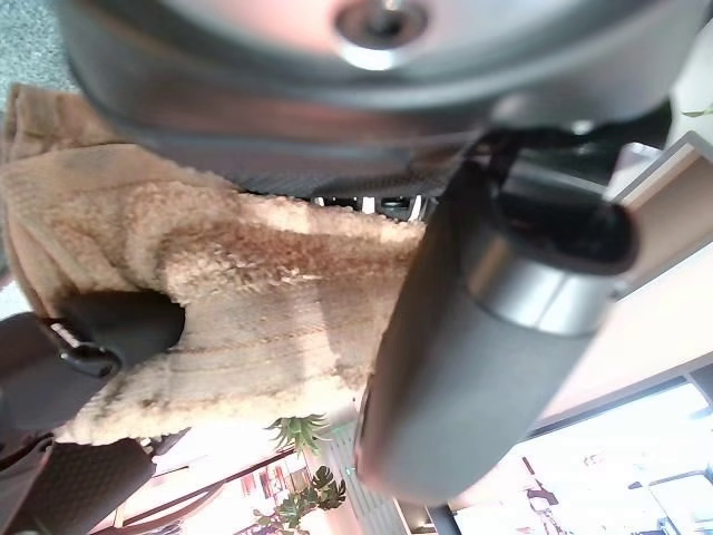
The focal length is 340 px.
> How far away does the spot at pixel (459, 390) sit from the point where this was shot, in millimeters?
63 millimeters
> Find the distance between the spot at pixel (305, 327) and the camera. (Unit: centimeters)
10.6 centimeters
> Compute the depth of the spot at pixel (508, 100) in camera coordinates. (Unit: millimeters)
54 millimeters
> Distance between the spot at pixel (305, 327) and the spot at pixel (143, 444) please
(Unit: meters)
0.109 meters
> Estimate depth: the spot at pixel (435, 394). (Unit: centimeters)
6.6 centimeters
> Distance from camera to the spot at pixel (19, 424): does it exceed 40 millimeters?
Yes
